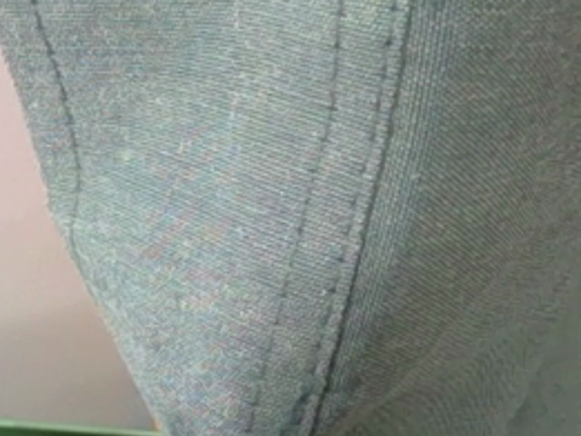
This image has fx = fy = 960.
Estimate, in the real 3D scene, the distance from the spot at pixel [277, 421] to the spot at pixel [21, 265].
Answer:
~52.7 cm
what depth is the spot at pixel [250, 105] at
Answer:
~10.6 cm
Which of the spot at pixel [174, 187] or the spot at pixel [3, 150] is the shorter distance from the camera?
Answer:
the spot at pixel [174, 187]
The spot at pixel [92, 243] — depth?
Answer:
~11.2 cm
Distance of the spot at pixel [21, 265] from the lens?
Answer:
~60.7 cm
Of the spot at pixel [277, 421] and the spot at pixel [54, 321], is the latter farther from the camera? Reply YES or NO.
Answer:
YES
